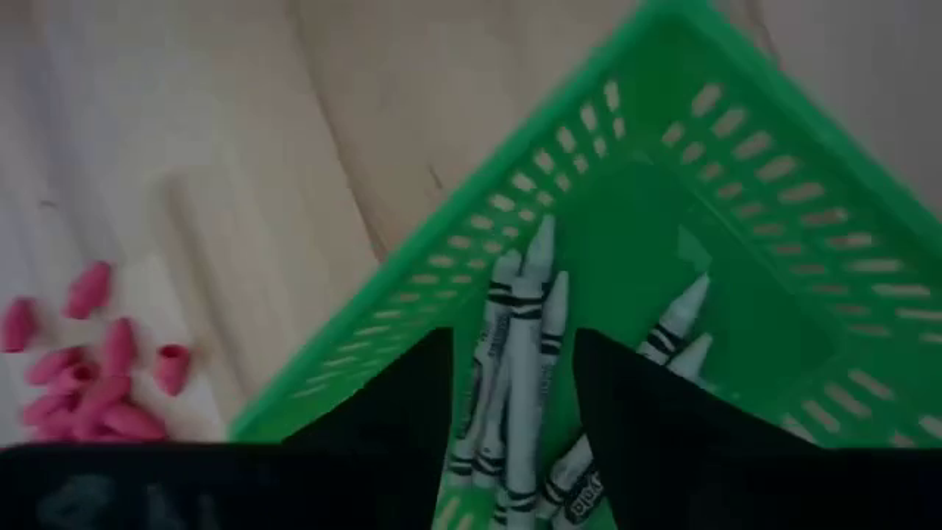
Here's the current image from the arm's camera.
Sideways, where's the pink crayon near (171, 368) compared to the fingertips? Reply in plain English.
13.3 cm left, more or less.
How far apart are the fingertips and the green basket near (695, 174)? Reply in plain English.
That's about 7.5 cm.
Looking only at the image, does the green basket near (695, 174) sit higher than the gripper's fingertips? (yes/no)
Yes.
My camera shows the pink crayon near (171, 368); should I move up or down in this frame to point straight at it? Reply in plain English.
Go down.
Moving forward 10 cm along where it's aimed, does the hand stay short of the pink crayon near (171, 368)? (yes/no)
No.
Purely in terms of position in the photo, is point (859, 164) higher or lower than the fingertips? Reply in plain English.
Point (859, 164) is higher in the photo.
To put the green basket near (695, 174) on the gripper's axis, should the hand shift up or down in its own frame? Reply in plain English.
Move the gripper up.
